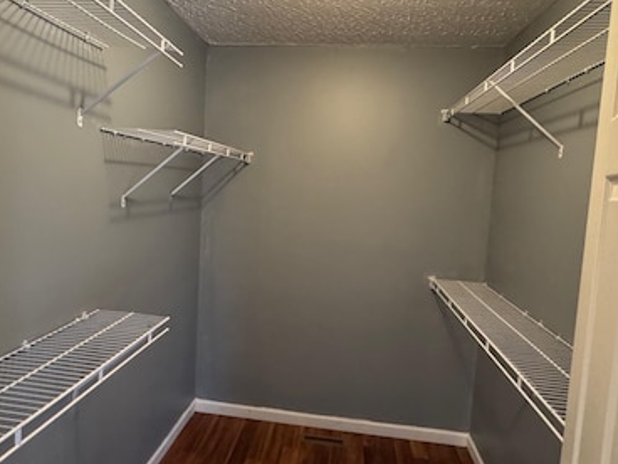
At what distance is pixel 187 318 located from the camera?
266 cm

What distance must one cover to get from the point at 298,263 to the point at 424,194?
83cm

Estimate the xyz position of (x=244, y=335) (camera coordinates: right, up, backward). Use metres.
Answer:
(-0.41, -0.64, -2.83)

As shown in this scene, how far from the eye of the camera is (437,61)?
8.32 feet

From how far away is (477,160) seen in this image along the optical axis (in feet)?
8.49

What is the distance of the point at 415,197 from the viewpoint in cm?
264

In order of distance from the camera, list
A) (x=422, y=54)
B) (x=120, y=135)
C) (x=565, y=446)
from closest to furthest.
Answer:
(x=565, y=446)
(x=120, y=135)
(x=422, y=54)

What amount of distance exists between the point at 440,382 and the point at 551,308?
1162 mm

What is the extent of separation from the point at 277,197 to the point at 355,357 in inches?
41.9

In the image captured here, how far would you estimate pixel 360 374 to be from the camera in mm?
2789

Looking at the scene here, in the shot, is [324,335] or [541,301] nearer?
[541,301]

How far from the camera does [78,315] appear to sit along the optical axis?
5.09 ft

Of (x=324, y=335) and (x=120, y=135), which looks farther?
(x=324, y=335)

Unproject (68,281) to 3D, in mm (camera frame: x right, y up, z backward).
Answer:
(-804, -164, -1489)

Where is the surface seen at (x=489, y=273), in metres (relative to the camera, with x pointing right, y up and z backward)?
(0.99, -0.22, -2.57)

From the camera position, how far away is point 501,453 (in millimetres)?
2208

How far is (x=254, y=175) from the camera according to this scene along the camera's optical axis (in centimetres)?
270

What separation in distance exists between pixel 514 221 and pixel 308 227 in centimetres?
110

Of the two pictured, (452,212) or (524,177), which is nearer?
(524,177)

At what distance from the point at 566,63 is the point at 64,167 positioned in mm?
1709

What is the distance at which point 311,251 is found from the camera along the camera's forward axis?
2.73m

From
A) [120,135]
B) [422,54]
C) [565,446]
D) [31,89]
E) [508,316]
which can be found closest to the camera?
[565,446]

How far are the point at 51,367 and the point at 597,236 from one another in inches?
51.3
